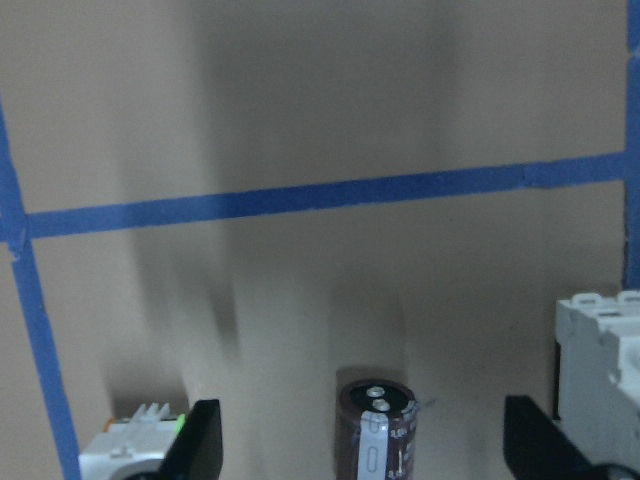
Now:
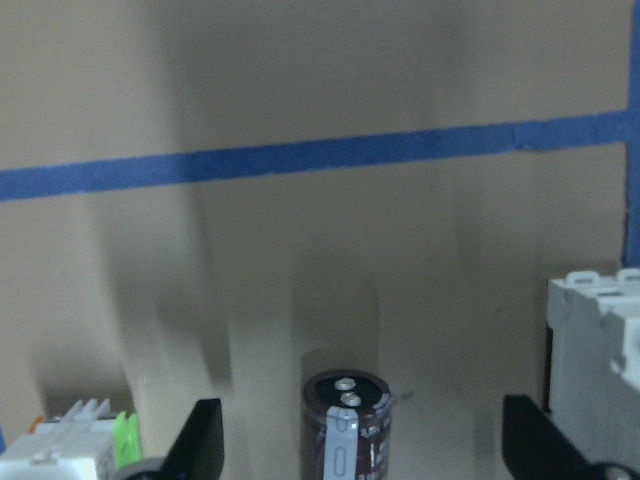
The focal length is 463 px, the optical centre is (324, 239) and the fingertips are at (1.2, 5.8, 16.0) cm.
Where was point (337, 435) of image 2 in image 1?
[370, 436]
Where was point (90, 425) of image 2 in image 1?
[155, 425]
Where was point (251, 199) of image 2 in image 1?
[293, 231]
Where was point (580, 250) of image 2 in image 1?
[585, 274]
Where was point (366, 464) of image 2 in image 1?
[395, 462]
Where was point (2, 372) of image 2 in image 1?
[77, 379]
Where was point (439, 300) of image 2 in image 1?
[459, 319]
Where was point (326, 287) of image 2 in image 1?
[358, 307]
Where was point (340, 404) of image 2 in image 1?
[372, 409]
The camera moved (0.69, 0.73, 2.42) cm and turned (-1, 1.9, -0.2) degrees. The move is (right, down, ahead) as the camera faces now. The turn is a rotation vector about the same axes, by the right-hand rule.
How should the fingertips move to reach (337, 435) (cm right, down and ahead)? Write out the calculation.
In image 1: (370, 436)
Lens distortion: small
Without the rotation = (370, 436) rotated by (1, -1.9, 0.2) degrees = (354, 426)
Shift in x = 354 - 337 = 17 px
Pixels from centre = 354 - 324 = 30 px
Depth = (focal length · move right - pixels from centre · move ahead) / shift = (463 · 0.69 - 30 · 2.42) / 17 = (319.47 - 72.6) / 17 = 246.87 / 17 = 14.5 cm
Right of the camera = (x - centre x) · depth / focal length = (337 - 324) · 14.5 / 463 = 0.4 cm
Down from the camera = (y - centre y) · depth / focal length = (435 - 239) · 14.5 / 463 = 6.1 cm
From the fingertips = (right, down, depth) - fingertips = (0.4, 6.1, 14.5) - (1.2, 5.8, 16.0) = (-0.8, 0.3, -1.5) cm
Would closing now pinch that exact spot? yes
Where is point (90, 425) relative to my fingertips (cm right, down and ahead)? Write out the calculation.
In image 1: (155, 425)
Lens distortion: small
Without the rotation = (155, 425) rotated by (1, -1.9, 0.2) degrees = (138, 417)
Shift in x = 138 - 90 = 48 px
Pixels from centre = 138 - 324 = -186 px
Depth = (focal length · move right - pixels from centre · move ahead) / shift = (463 · 0.69 - (-186) · 2.42) / 48 = (319.47 - (-450.12)) / 48 = 769.59 / 48 = 16.0 cm
Right of the camera = (x - centre x) · depth / focal length = (90 - 324) · 16.0 / 463 = -8.1 cm
Down from the camera = (y - centre y) · depth / focal length = (425 - 239) · 16.0 / 463 = 6.4 cm
From the fingertips = (right, down, depth) - fingertips = (-8.1, 6.4, 16.0) - (1.2, 5.8, 16.0) = (-9.3, 0.6, 0.0) cm
Would closing now pinch that exact spot? no
